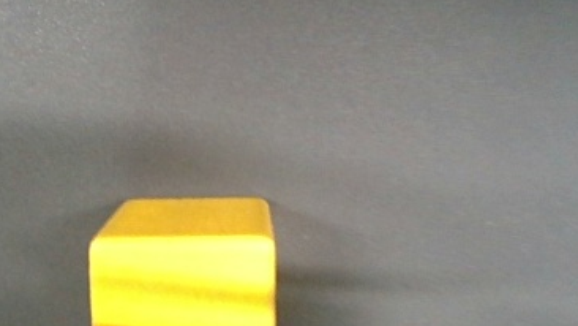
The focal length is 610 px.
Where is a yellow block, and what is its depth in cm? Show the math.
Position in the image: (182, 269)
Edge pixels: (92, 303), (273, 303)
Size in the image = 273 - 92 = 181 px
Physical size: about 4.8 cm
Distance = focal length * physical size / size in the image = 610 * 4.8 / 181 = 16.2 cm
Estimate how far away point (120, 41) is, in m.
0.20
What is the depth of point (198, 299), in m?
0.16
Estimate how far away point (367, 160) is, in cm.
21.0
